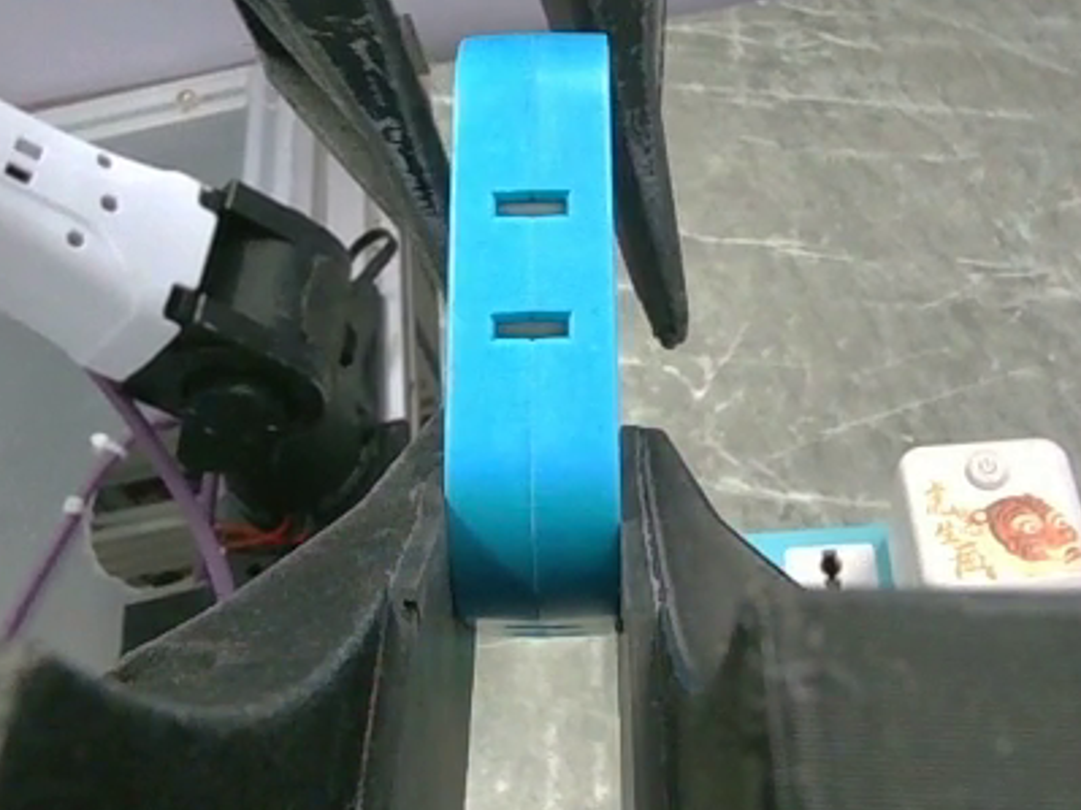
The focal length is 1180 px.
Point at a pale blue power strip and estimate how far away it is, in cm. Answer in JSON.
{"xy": [532, 169], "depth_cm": 11.9}
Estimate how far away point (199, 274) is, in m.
0.408
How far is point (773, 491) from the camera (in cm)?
49.8
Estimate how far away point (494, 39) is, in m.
0.125
